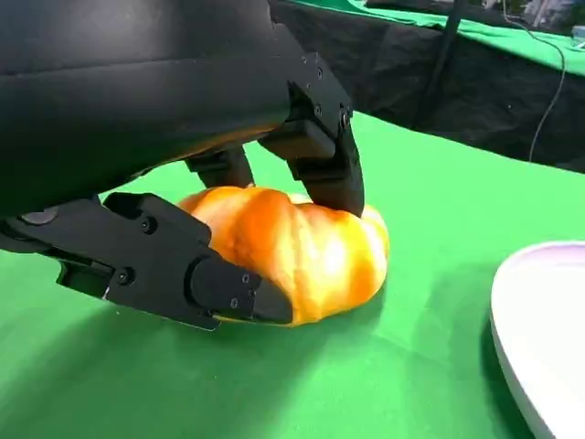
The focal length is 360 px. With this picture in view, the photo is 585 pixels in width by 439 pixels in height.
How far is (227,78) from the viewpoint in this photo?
0.072m

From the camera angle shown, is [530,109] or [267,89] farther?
[530,109]

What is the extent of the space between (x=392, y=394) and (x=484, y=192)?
0.236 meters

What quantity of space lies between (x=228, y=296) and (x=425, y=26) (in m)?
0.832

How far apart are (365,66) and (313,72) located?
79.0 cm

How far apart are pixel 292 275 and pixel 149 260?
0.053 meters

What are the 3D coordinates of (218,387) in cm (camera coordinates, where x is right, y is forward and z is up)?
(-2.9, 13.3, -6.2)

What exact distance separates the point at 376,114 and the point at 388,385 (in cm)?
81.0

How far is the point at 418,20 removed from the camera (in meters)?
0.789

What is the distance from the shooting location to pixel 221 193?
5.51 inches

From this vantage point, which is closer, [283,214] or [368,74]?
[283,214]

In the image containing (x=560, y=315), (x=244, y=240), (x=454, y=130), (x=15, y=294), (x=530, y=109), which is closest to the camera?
(x=244, y=240)

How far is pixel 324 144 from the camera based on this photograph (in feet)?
0.405

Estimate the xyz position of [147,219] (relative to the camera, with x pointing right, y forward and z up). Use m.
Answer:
(-0.037, 0.088, 0.000)

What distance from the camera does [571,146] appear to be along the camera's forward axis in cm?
73.8

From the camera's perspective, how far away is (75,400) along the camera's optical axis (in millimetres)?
122

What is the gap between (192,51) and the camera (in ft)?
0.217

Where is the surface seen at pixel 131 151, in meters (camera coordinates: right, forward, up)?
(-0.028, 0.060, 0.012)

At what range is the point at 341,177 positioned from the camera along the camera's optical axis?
13.9cm

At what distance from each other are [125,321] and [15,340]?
39 mm

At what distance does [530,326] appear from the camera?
0.556 ft

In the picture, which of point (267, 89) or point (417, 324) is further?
point (417, 324)

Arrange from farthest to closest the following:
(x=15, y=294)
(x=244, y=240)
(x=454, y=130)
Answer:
(x=454, y=130), (x=15, y=294), (x=244, y=240)
